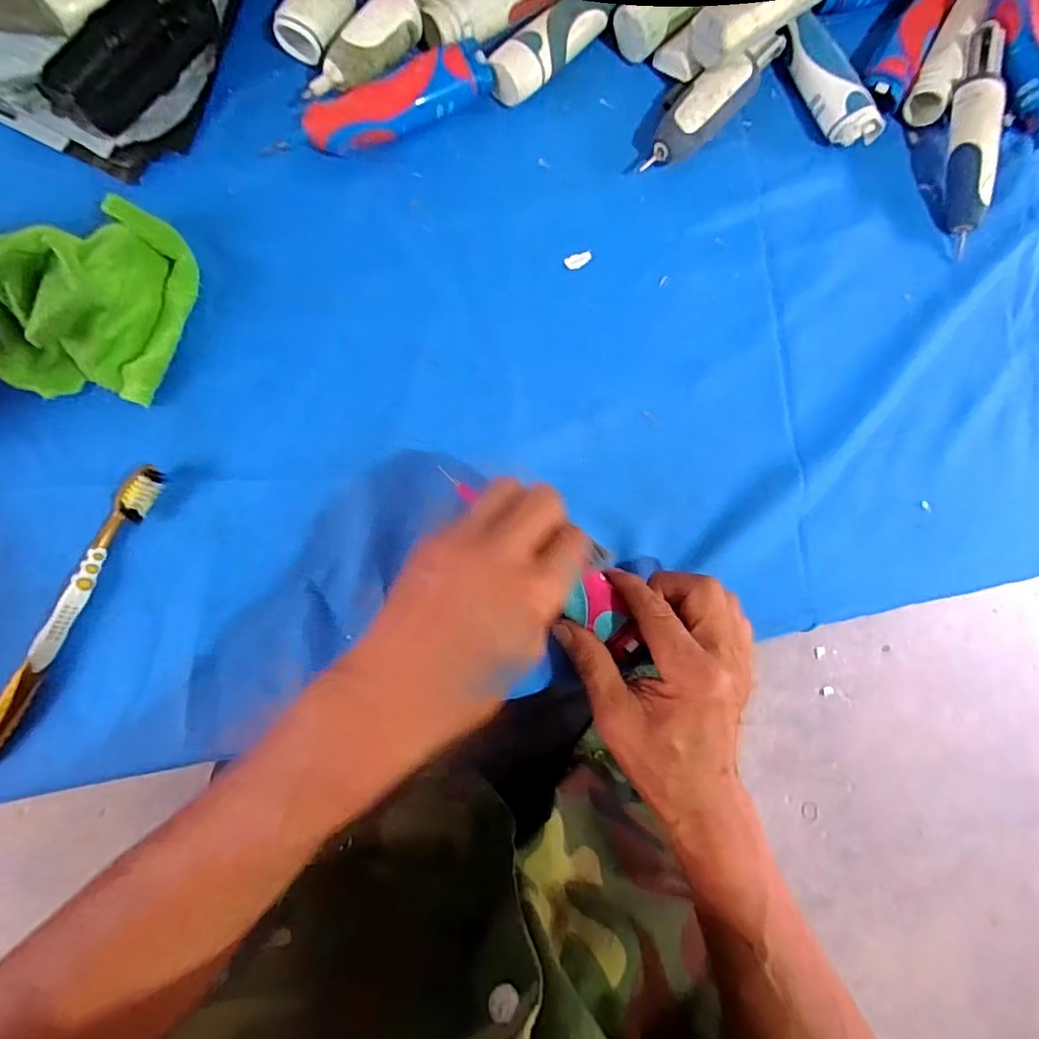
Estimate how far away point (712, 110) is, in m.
0.383
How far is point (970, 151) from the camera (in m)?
0.389
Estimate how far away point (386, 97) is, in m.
0.348
